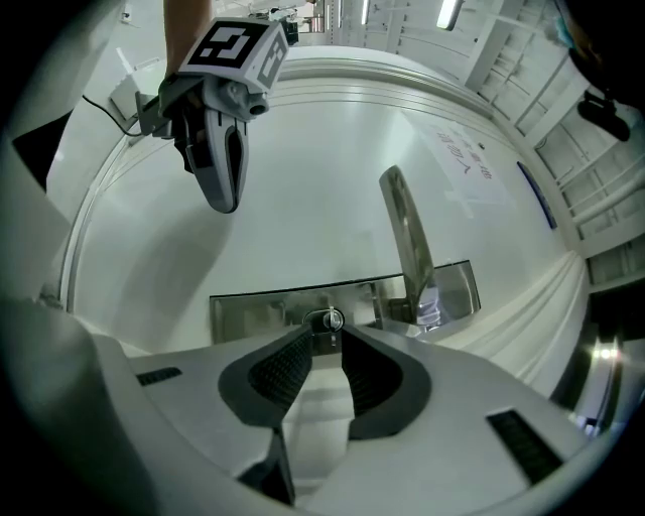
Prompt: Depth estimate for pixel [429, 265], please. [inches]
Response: Roughly 3.7 inches.

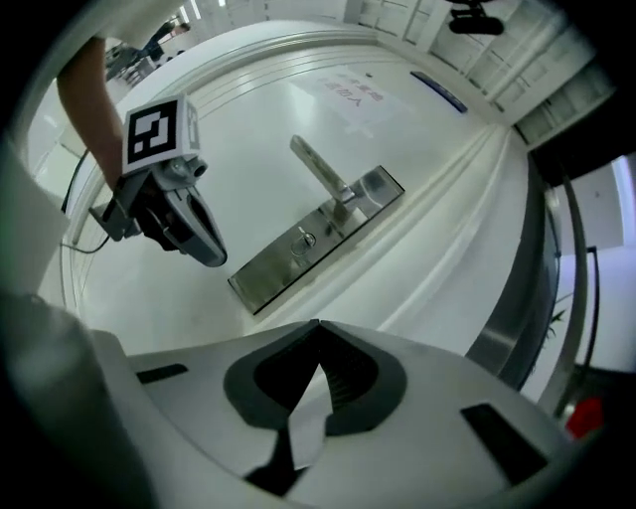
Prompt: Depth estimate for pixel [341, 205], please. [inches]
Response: Roughly 7.1 inches.

